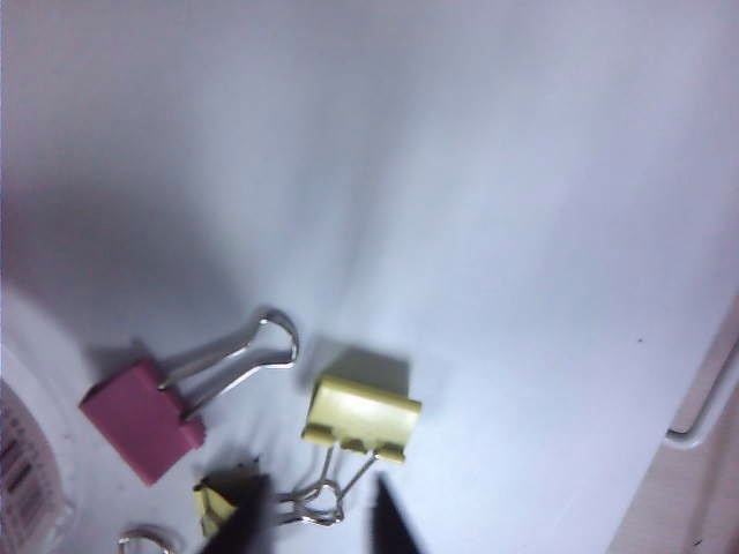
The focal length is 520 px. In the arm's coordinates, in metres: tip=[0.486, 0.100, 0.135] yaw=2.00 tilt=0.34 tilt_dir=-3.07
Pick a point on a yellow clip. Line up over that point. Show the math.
Yellow clip: at (361, 418)
Where the gripper would land: (325, 402)
Offset right in the picture ≈ 0.009 m
Offset up in the picture ≈ -0.004 m
Picture right, in the arm's axes = (cos(yaw), sin(yaw)) = (cos(2.00), sin(2.00)) = (-0.416, 0.909)
Picture up, in the arm's axes = (-sin(yaw), cos(yaw)) = (-0.909, -0.416)
Move = offset right × picture right + offset up × picture up = 0.009 × (-0.416, 0.909) + (-0.004) × (-0.909, -0.416) = (0.000, 0.010) m
New position = tip + move = (0.486, 0.100) + (0.000, 0.010) = (0.486, 0.110) m
Length of the move = √(0.000² + 0.010²) = 0.010 m
Already lined up (within 0.02 m)? 0.010 < 0.02, so yes
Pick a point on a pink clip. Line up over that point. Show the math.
Pink clip: at (144, 420)
Where the gripper would land: (325, 402)
Offset right in the picture ≈ -0.042 m
Offset up in the picture ≈ -0.004 m
Picture right, in the arm's axes = (cos(yaw), sin(yaw)) = (cos(2.00), sin(2.00)) = (-0.416, 0.909)
Picture up, in the arm's axes = (-sin(yaw), cos(yaw)) = (-0.909, -0.416)
Move = offset right × picture right + offset up × picture up = -0.042 × (-0.416, 0.909) + (-0.004) × (-0.909, -0.416) = (0.021, -0.037) m
New position = tip + move = (0.486, 0.100) + (0.021, -0.037) = (0.507, 0.063) m
Length of the move = √(0.021² + (-0.037)²) = 0.043 m
Already lined up (within 0.02 m)? 0.043 ≥ 0.02, so no
